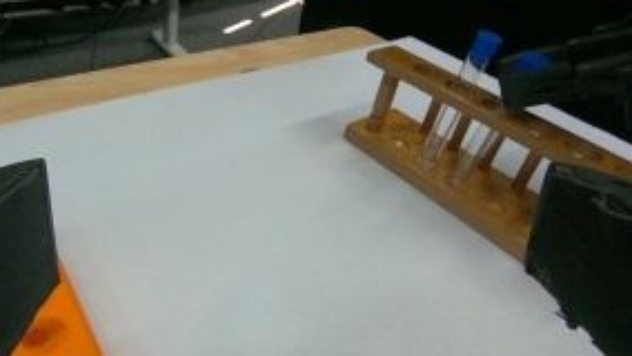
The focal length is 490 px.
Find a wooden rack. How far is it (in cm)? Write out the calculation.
Pixel: (492, 201)
Endpoints: (492, 238), (549, 122)
Apparent span = √((549 − 492)² + (238 − 122)²) = 129 px
Real span ≈ 8.9 cm
Distance from the camera = focal length × real span ÷ apparent span = 490 × 8.9 ÷ 129 = 33.8 cm
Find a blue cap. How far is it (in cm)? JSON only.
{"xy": [530, 61], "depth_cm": 30.9}
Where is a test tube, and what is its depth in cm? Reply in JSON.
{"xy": [486, 45], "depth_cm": 33.1}
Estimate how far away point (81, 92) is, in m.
0.488
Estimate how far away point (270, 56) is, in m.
0.611
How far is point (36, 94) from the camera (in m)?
0.475
